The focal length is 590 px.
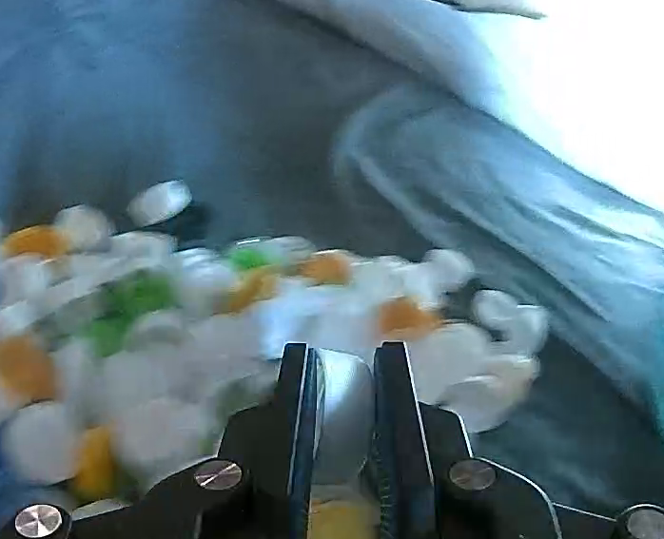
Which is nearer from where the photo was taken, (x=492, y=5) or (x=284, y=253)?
(x=284, y=253)

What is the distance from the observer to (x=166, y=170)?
0.404 m

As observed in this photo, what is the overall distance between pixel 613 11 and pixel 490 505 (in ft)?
3.696

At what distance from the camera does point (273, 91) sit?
541mm

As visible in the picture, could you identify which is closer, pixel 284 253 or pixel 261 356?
pixel 261 356

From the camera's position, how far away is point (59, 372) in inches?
8.78

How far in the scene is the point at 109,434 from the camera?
0.216 m

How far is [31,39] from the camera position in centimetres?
46.7

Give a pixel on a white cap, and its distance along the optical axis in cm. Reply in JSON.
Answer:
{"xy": [342, 410], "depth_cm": 11.3}

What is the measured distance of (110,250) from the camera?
308 mm

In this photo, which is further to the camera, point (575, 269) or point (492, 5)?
point (492, 5)

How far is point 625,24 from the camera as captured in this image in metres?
0.896

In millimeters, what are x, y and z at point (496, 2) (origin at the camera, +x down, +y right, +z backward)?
(-404, 253, -799)

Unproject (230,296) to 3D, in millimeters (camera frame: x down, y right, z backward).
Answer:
(14, -53, -301)

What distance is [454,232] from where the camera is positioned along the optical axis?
46.0 cm

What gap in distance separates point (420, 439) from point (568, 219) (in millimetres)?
514

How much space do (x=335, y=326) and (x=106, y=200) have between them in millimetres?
184

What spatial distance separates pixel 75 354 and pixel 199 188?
0.635ft
